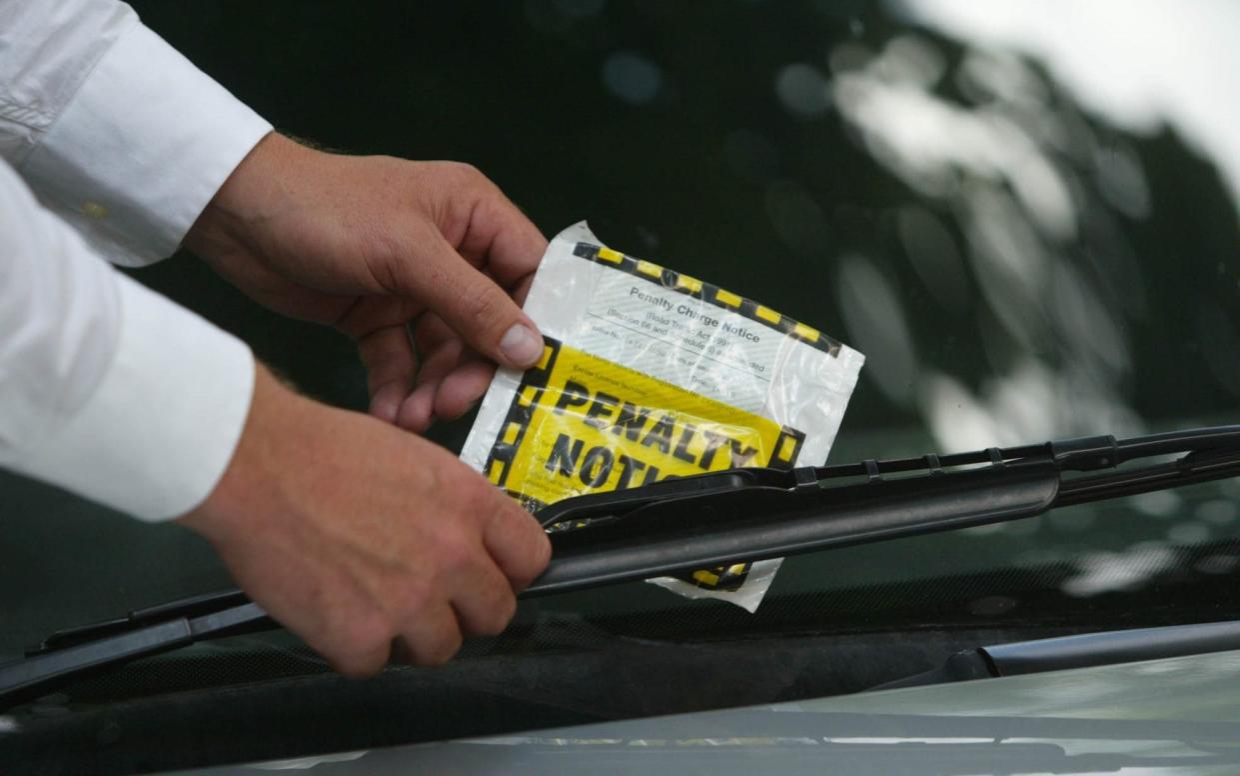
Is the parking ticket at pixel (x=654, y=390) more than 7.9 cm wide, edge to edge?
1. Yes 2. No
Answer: 1
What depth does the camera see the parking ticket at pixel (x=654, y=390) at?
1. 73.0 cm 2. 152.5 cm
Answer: 1
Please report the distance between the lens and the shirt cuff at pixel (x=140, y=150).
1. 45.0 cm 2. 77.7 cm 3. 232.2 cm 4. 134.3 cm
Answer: 2
